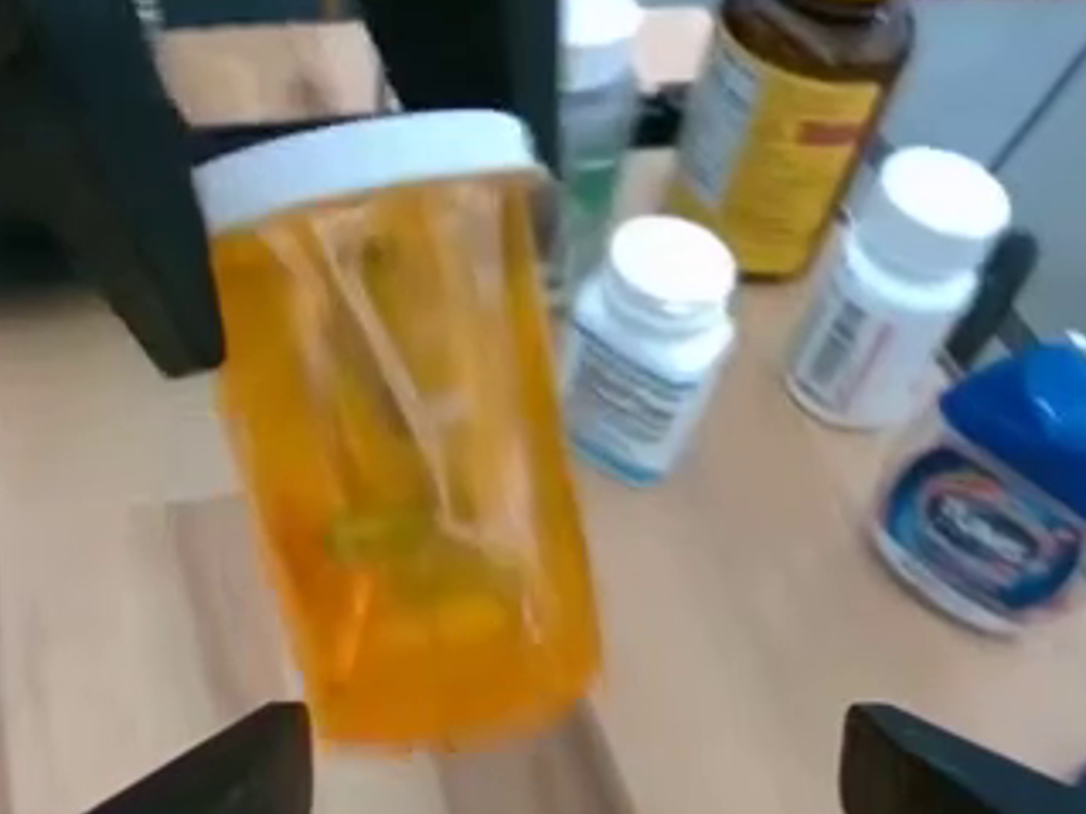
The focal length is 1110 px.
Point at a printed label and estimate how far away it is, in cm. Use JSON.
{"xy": [992, 543], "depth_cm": 34.7}
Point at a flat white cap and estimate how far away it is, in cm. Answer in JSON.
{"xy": [372, 165], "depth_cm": 11.7}
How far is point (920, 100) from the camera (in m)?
2.262
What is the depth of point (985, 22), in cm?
249.1
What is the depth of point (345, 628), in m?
0.133
